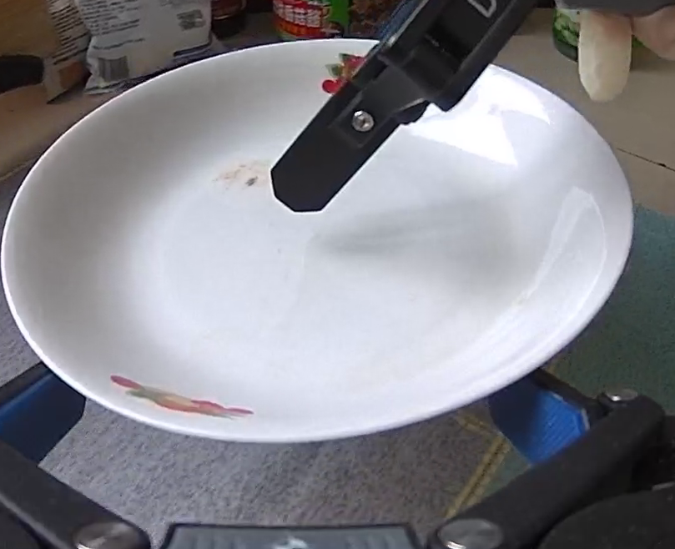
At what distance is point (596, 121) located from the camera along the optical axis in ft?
1.317

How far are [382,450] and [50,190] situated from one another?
0.496 ft

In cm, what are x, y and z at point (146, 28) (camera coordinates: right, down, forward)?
(-13.7, -17.6, 40.9)

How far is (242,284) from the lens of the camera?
17.6cm

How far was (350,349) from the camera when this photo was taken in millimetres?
158

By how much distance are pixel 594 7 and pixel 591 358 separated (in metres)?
0.156

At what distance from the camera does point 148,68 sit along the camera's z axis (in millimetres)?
430

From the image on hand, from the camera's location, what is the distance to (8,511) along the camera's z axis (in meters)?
0.066

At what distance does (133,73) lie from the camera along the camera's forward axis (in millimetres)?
426

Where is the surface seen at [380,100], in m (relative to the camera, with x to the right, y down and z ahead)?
(0.010, -0.039, 0.136)

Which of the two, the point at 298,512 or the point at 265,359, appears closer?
the point at 265,359

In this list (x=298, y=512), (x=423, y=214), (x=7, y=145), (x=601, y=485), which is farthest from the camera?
(x=7, y=145)

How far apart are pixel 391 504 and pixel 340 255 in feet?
0.320

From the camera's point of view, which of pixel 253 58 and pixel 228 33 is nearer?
pixel 253 58

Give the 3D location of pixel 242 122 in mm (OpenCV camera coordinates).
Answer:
(-35, -56, 224)

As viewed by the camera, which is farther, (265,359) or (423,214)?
(423,214)

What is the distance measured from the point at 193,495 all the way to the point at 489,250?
0.449 feet

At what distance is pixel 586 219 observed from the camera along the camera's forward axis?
0.153 m

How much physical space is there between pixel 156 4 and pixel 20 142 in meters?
0.140

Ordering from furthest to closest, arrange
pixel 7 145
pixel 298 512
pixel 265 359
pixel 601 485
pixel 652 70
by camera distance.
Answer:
1. pixel 652 70
2. pixel 7 145
3. pixel 298 512
4. pixel 265 359
5. pixel 601 485

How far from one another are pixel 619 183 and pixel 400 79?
6.5cm

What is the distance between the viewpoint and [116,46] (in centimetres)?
40.6

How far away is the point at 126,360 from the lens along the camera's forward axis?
140mm
